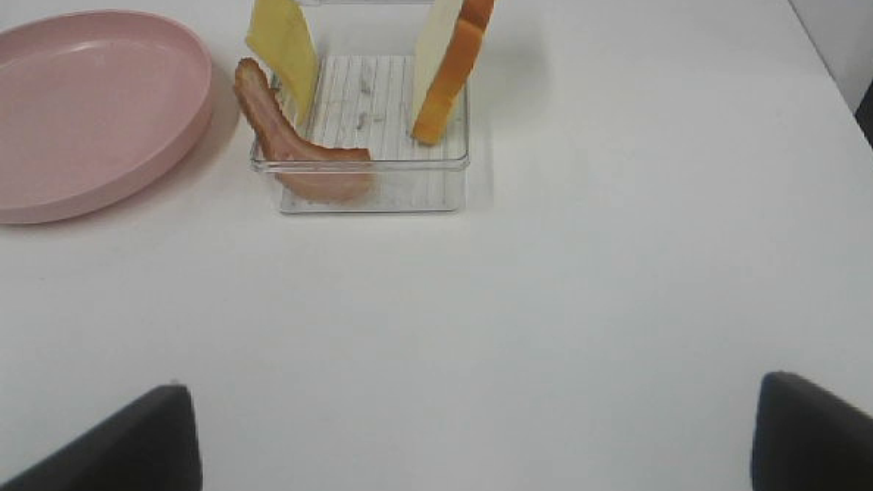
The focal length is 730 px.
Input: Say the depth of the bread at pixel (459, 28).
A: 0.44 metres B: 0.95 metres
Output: A
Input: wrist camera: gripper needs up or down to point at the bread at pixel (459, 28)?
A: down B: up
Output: B
